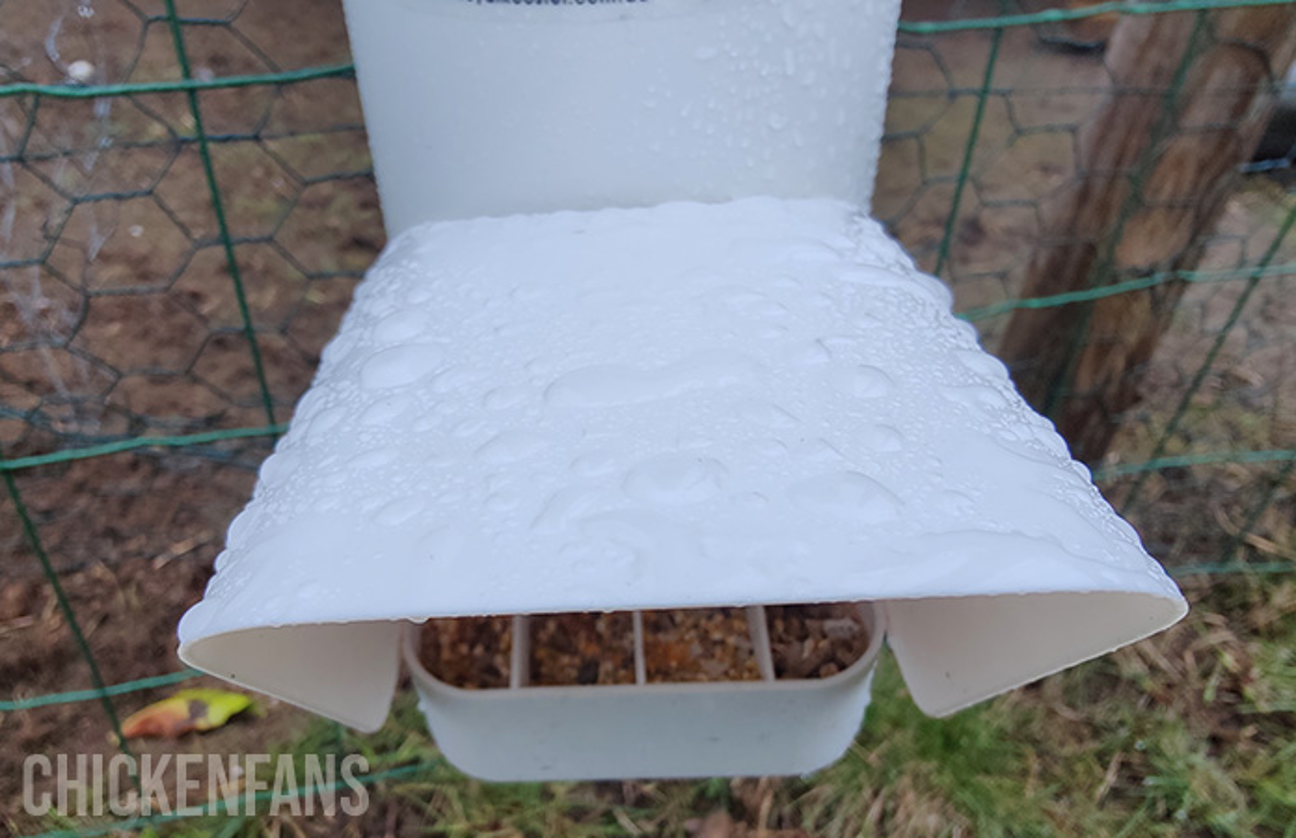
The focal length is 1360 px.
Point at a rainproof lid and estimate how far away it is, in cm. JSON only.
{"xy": [665, 460], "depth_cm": 40.0}
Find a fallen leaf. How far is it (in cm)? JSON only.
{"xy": [185, 714], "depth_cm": 73.0}
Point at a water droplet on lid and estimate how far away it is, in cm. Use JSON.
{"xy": [846, 498], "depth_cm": 39.3}
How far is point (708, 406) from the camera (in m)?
0.415
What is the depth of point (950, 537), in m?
0.386
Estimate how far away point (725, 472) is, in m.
0.397
